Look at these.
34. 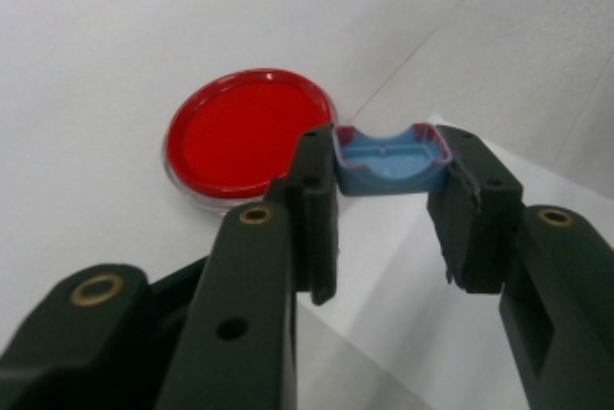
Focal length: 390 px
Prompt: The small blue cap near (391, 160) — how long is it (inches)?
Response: approximately 0.9 inches

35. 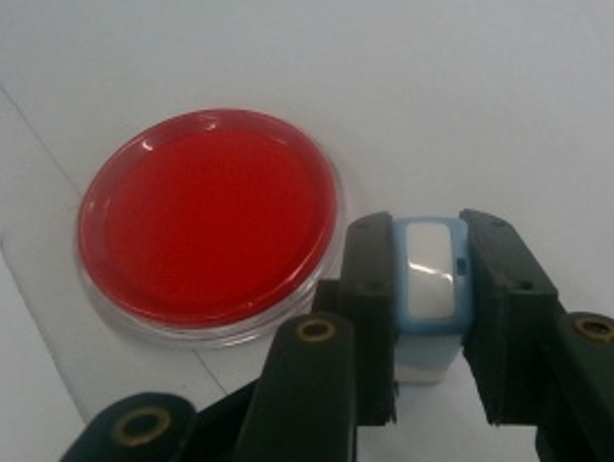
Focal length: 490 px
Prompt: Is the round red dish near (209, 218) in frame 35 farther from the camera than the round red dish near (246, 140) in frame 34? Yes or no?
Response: no

